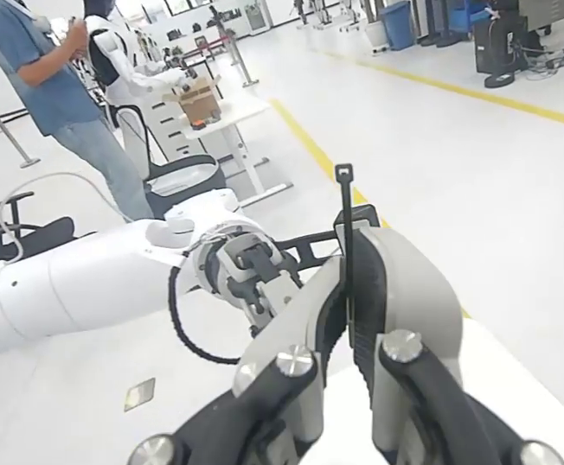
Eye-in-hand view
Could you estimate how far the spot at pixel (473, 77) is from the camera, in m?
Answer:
3.36
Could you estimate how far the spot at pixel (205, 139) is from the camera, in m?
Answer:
3.43
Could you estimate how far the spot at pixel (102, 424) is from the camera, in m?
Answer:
1.68
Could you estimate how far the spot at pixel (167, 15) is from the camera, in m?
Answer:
6.52
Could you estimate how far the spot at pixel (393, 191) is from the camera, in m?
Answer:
2.29
